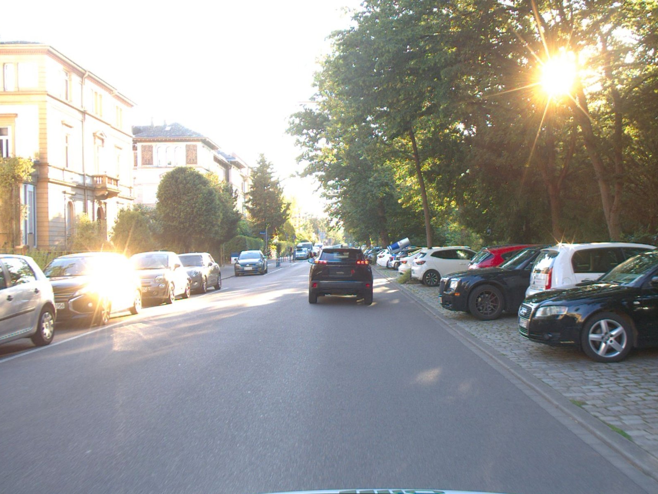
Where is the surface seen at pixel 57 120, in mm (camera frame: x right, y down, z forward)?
(-16193, -7186, 40345)

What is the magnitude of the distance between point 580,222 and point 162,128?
59.9 metres

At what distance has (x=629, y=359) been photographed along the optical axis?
27.2 feet

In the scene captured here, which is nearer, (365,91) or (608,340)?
(608,340)

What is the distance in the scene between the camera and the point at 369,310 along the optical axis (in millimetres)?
15716

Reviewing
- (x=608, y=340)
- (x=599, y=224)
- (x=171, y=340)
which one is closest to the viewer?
(x=608, y=340)

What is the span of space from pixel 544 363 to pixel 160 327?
22.9ft

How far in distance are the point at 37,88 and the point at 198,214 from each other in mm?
11393

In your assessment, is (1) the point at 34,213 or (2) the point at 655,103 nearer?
(2) the point at 655,103

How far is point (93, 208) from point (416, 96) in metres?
31.9

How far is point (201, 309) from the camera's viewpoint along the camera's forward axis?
16.0 metres

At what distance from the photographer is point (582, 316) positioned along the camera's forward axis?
8577 millimetres

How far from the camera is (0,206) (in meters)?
36.5

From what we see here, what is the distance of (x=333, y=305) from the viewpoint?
1692 centimetres

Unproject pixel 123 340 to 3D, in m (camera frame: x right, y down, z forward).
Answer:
(-3.18, 1.38, 10.47)

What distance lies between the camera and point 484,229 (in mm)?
30171

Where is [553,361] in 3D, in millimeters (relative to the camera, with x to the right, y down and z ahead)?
(2881, 1405, 8430)

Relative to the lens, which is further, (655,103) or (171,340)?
(655,103)

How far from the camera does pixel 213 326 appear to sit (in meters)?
12.0

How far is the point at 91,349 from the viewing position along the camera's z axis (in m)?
9.51

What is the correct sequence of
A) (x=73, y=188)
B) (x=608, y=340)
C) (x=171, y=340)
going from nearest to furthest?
(x=608, y=340) < (x=171, y=340) < (x=73, y=188)

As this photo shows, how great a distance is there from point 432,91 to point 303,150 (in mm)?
45493

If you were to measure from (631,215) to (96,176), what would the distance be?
34.9 meters
